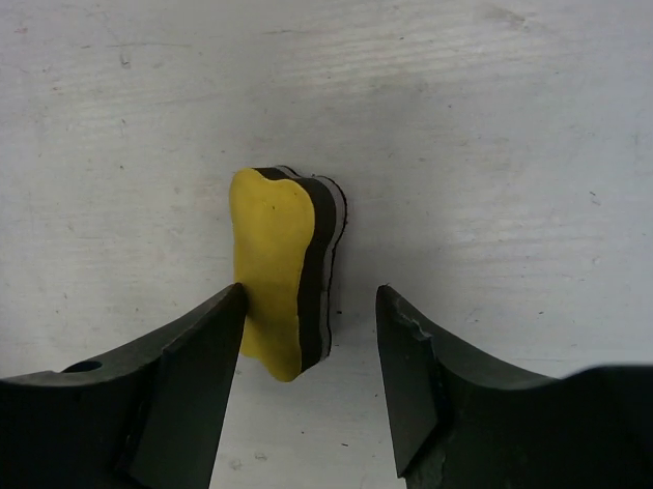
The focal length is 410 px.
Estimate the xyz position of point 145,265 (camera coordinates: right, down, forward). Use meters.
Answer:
(-0.076, 0.009, 0.171)

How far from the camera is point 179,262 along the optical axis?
0.550 ft

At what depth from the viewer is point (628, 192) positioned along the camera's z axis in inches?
5.29

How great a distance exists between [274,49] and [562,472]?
0.138 meters

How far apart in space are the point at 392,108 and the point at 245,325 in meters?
0.092

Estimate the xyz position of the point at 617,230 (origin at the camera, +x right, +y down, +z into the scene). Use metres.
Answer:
(0.100, -0.005, 0.138)

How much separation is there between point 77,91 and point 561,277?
19.2cm

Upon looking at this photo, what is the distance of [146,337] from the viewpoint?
0.096m

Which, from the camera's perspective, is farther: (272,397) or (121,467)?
(272,397)

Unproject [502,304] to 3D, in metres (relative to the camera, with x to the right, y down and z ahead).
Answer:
(0.067, 0.023, 0.153)

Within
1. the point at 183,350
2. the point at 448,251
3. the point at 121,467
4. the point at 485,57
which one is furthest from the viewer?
the point at 448,251

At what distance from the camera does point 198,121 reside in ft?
0.488

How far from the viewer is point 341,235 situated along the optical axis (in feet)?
0.502

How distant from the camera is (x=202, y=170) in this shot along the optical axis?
0.154m

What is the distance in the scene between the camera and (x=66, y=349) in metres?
0.192

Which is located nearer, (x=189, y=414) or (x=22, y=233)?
(x=189, y=414)

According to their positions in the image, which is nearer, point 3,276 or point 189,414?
point 189,414

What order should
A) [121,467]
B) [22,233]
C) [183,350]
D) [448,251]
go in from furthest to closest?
[22,233], [448,251], [183,350], [121,467]

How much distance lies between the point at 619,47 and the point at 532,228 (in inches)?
2.36

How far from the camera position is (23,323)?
0.191 m

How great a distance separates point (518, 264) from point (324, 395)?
0.097m

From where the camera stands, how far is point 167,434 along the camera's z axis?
80 millimetres
